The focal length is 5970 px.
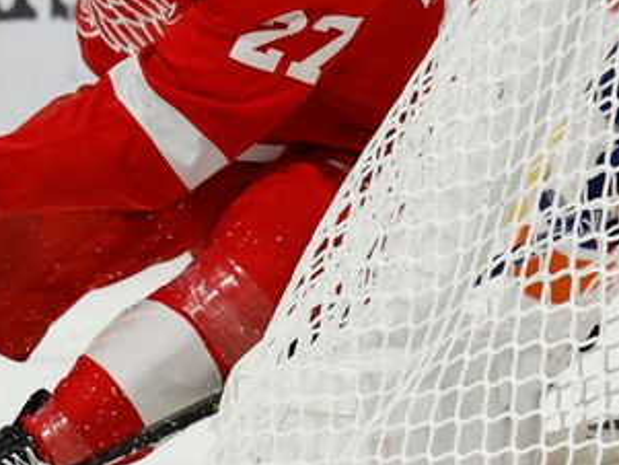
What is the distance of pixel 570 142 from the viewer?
554 centimetres

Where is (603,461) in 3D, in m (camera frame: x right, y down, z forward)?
(0.29, 0.22, 5.86)

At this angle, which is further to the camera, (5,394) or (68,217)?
(5,394)

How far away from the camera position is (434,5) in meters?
6.25

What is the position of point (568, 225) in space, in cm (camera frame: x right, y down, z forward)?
(25, -1, 579)

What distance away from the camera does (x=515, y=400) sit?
555 centimetres

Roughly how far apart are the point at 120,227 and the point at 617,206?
0.99 meters

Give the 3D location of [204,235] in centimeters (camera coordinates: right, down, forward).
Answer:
(-11, 0, 640)

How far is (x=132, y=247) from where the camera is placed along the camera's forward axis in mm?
6392

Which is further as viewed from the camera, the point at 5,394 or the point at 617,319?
the point at 5,394

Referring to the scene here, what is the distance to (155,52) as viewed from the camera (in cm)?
585

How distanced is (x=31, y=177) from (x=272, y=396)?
1.25ft

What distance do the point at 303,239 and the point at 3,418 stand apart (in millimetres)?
2119

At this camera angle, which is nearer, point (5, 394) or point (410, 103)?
point (410, 103)

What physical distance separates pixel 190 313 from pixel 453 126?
50cm

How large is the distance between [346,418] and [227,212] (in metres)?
0.60

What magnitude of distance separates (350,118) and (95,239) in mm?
307

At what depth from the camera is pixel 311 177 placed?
6.16 metres

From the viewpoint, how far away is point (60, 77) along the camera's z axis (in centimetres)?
1106

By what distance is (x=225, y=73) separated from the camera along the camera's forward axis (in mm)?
5765

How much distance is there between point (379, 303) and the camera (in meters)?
5.60
